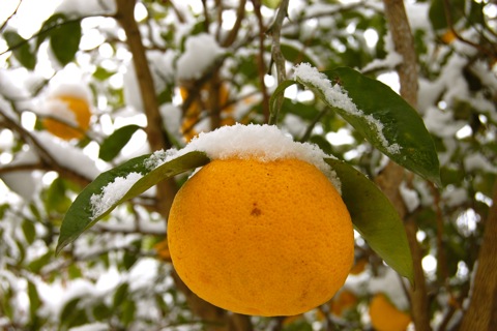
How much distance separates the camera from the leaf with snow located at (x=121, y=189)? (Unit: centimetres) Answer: ~31.6 centimetres
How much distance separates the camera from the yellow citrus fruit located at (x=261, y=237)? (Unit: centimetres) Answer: ~30.8 centimetres
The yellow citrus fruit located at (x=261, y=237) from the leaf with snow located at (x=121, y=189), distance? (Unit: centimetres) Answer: ~5.9 centimetres
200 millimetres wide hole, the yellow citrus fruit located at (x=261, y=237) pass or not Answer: yes
